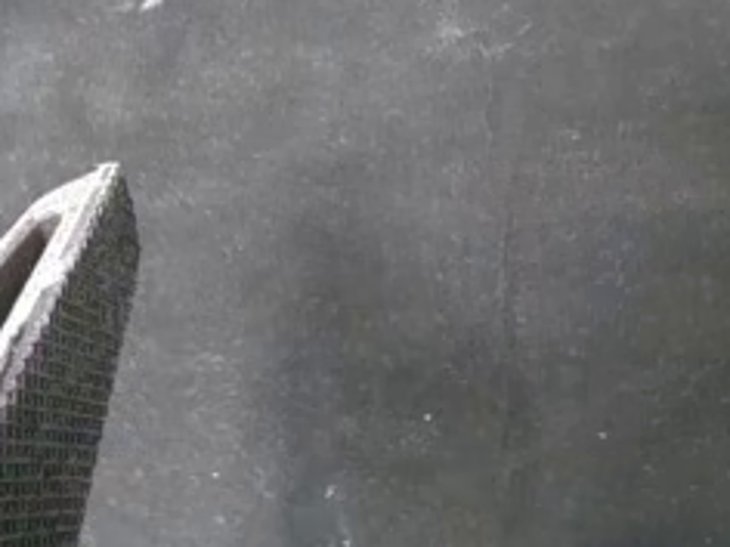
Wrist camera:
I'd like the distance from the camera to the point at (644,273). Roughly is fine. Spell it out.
twenty centimetres
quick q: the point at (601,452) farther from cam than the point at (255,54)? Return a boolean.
false
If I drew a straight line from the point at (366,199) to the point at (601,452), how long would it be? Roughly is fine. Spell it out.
seven centimetres
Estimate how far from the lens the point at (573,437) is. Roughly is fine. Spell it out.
nineteen centimetres
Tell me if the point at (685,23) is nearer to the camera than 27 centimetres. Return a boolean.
true
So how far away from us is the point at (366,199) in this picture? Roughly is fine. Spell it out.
twenty-one centimetres
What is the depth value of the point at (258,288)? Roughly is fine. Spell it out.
twenty centimetres
